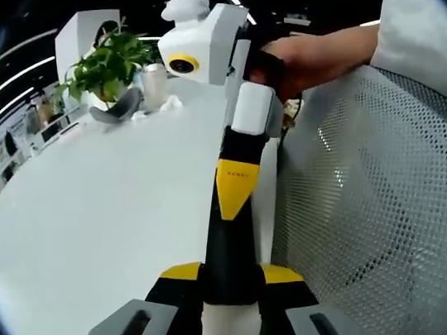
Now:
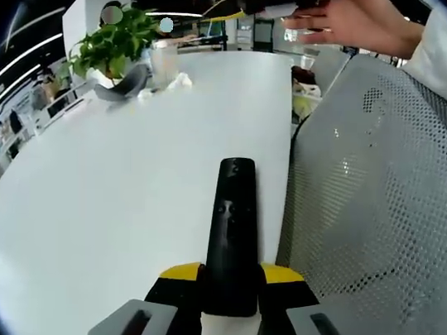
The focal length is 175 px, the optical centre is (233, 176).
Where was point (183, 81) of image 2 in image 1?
[174, 103]
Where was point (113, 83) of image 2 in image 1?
[108, 107]
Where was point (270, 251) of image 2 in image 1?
[266, 250]
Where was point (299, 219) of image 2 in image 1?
[291, 220]
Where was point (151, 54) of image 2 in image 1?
[143, 77]
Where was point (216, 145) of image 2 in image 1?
[206, 160]
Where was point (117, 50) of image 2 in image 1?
[110, 73]
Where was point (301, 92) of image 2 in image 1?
[287, 107]
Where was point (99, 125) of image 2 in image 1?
[95, 146]
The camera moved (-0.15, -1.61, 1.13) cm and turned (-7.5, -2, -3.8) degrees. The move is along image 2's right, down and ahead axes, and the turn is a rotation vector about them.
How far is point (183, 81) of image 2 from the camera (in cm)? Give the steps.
In image 1: (174, 103)
Lens distortion: too large to triangulate
Depth by eye ≈ 41.7 cm
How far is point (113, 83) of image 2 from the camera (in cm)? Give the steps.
In image 1: (108, 107)
Lens distortion: too large to triangulate
Depth by eye ≈ 39.9 cm
